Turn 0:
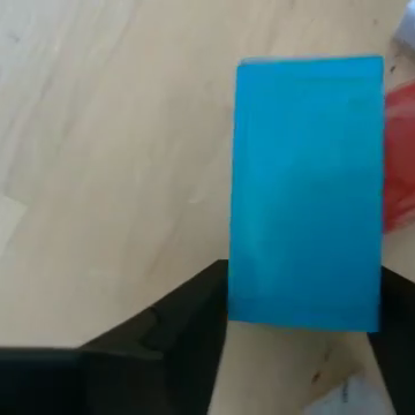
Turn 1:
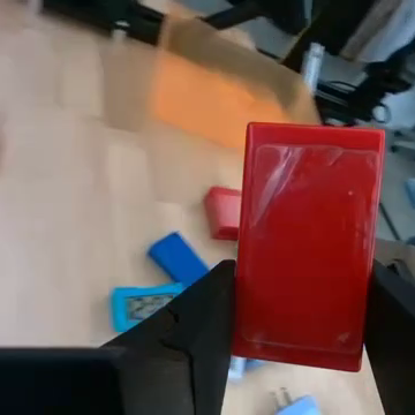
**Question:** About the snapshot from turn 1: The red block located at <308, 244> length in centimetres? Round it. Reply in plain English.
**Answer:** Somewhere around 6cm.

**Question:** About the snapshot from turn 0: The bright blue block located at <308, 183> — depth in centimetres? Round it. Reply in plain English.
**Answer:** Its depth is about 8cm.

